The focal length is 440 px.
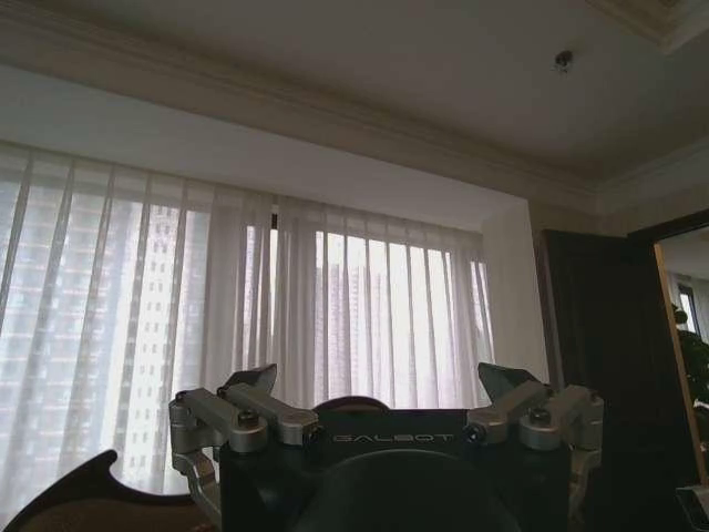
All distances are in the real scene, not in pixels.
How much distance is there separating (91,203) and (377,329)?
1871mm

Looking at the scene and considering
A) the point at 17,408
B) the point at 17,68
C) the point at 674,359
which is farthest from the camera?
the point at 674,359

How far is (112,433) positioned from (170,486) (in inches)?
15.45

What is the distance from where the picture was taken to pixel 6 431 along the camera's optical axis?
1947 millimetres

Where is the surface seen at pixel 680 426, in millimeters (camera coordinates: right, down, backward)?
(1818, 875, -2466)

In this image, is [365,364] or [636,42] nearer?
[636,42]

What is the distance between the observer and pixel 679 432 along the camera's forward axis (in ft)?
8.041

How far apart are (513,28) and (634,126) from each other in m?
1.105

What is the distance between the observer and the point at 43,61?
5.163 feet

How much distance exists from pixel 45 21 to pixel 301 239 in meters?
1.688

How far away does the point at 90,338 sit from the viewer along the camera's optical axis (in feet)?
7.157

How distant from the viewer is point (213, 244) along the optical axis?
2596 mm

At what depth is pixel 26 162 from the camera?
2.221m

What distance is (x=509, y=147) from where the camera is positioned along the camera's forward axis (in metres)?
2.567

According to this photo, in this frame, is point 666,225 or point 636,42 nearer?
point 636,42

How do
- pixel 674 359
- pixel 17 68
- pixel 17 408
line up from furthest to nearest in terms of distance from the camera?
1. pixel 674 359
2. pixel 17 408
3. pixel 17 68

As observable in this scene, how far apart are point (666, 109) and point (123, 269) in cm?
290.7

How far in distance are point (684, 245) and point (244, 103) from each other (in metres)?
2.863

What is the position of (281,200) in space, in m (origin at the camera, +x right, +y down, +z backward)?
(-0.513, -0.475, -2.902)

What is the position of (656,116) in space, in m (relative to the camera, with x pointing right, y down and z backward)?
(1.520, -0.793, -2.229)

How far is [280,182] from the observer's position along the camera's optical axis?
2.520m

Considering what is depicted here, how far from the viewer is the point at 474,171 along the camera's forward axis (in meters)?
2.496
